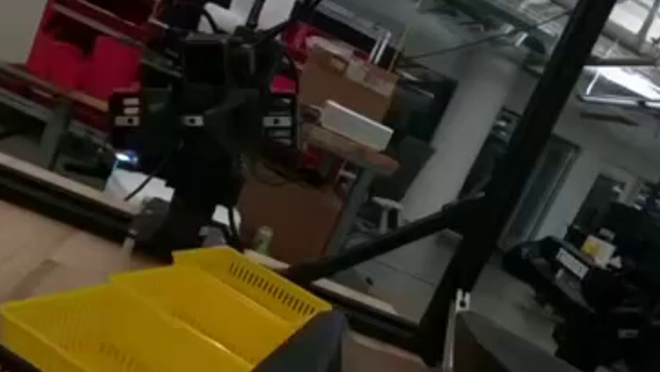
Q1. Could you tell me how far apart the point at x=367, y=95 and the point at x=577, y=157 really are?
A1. I get 250 centimeters.

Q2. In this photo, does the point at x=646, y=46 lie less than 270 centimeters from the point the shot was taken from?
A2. nope

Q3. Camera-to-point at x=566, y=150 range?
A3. The camera is 446 centimeters from the point at x=566, y=150.

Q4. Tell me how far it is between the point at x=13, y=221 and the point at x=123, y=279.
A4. Estimated: 27 centimeters.

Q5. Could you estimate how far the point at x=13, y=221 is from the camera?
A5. The depth is 67 centimeters.

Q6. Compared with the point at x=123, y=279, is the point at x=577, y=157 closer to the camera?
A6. nope

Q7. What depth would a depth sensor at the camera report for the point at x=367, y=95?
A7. Roughly 265 centimeters from the viewpoint.

